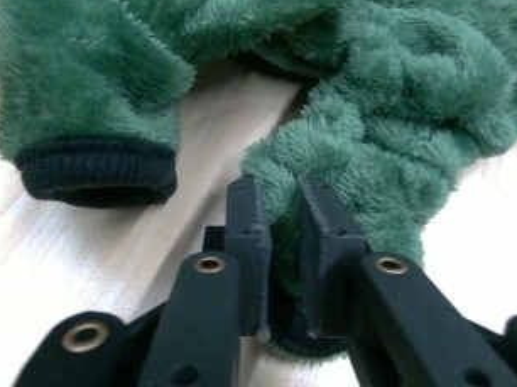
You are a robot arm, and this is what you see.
Along whichever side is longest, how long is the dark ribbed cuff seen at x=93, y=166?
Options: 4 cm | 12 cm | 7 cm
4 cm
What's the z-distance of the fleece seen at x=394, y=109 from the camera?
Options: 4 cm | 5 cm | 11 cm | 8 cm
11 cm
